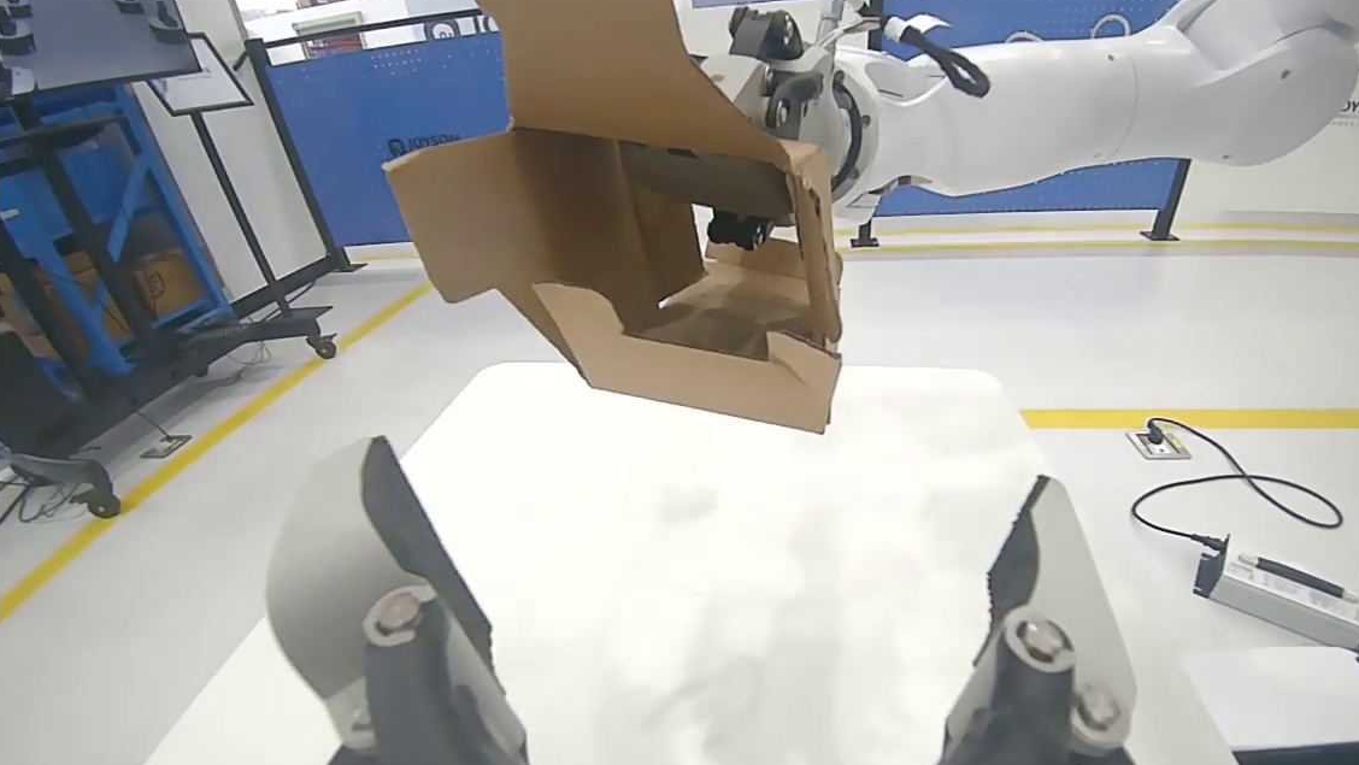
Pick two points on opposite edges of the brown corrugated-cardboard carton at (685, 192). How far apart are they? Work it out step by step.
True span ≈ 10.1 cm
Edge pixels: (445, 144), (830, 221)
Span in the image = √((830 - 445)² + (221 - 144)²) = 393 px
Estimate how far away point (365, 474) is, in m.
0.09
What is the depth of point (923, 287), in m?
2.46
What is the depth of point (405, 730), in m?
0.07
